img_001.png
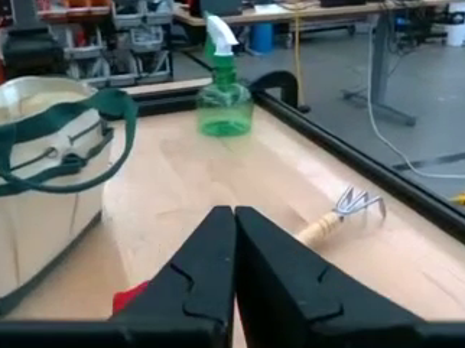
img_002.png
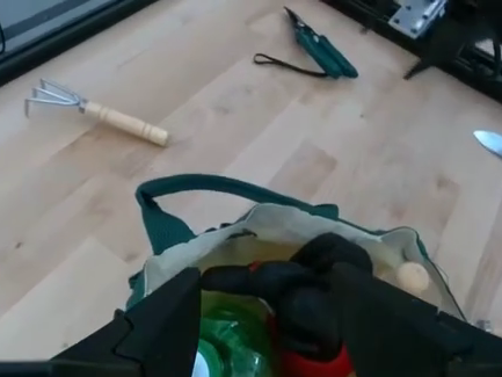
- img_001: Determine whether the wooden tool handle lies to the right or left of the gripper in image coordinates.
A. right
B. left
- A. right
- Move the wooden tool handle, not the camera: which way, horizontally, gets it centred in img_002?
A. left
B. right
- B. right
